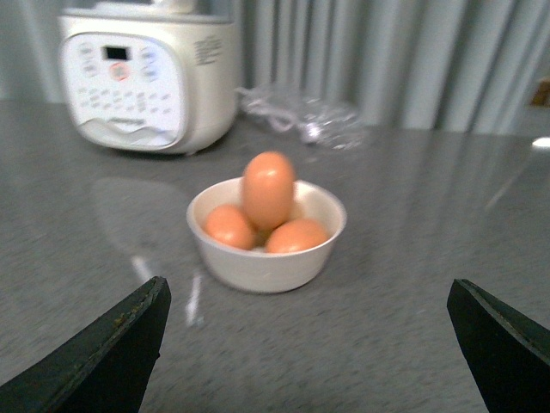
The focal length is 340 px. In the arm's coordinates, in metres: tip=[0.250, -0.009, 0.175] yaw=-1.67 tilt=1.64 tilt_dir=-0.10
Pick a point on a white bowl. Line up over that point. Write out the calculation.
White bowl: pixel (258, 268)
Spot straight below the gripper: below the image
Gap right in the image ≈ -0.018 m
Gap up in the image ≈ 0.107 m
Image right, in the arm's axes = (cos(yaw), sin(yaw)) = (cos(-1.67), sin(-1.67)) = (-0.099, -0.995)
Image up, in the arm's axes = (-sin(yaw), cos(yaw)) = (0.995, -0.099)
Move = gap right · image right + gap up · image up = -0.018 · (-0.099, -0.995) + 0.107 · (0.995, -0.099) = (0.108, 0.007) m
New position = tip + move = (0.250, -0.009) + (0.108, 0.007) = (0.358, -0.002) m
Length of the move = √(0.108² + 0.007²) = 0.108 m
Lined up before the move (within 0.02 m)? 0.108 ≥ 0.02, so no
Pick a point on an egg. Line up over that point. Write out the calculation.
Egg: pixel (267, 188)
Spot straight below the gripper: below the image
Gap right in the image ≈ -0.013 m
Gap up in the image ≈ 0.151 m
Image right, in the arm's axes = (cos(yaw), sin(yaw)) = (cos(-1.67), sin(-1.67)) = (-0.099, -0.995)
Image up, in the arm's axes = (-sin(yaw), cos(yaw)) = (0.995, -0.099)
Move = gap right · image right + gap up · image up = -0.013 · (-0.099, -0.995) + 0.151 · (0.995, -0.099) = (0.152, -0.002) m
New position = tip + move = (0.250, -0.009) + (0.152, -0.002) = (0.402, -0.011) m
Length of the move = √(0.152² + (-0.002)²) = 0.152 m
Lined up before the move (within 0.02 m)? 0.152 ≥ 0.02, so no
